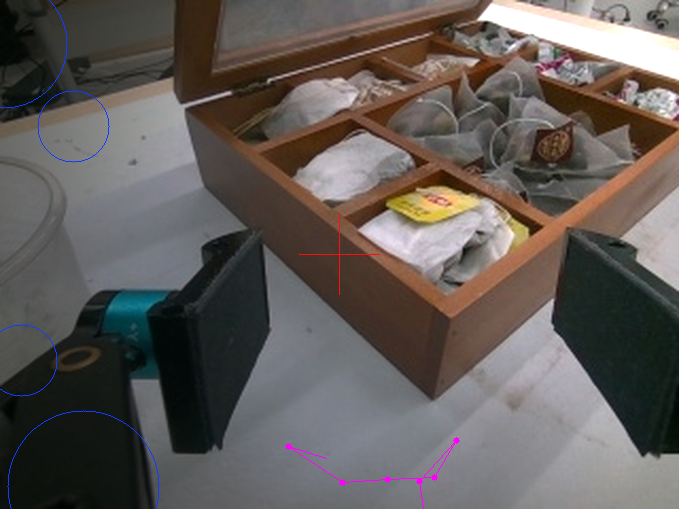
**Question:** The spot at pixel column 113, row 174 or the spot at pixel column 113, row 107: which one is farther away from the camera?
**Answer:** spot at pixel column 113, row 107

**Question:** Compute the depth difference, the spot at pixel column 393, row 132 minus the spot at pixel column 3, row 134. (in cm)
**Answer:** -12.8

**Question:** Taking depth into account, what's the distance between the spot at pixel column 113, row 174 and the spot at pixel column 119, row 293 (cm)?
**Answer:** 24.9

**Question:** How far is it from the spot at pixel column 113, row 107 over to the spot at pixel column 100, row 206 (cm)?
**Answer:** 14.6

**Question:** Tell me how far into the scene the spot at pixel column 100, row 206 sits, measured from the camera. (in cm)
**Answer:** 27.9

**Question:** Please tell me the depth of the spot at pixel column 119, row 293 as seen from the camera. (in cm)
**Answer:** 8.6

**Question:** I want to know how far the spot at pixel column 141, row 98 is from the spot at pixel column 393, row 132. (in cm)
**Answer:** 26.3

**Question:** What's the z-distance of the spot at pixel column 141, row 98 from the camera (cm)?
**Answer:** 39.6

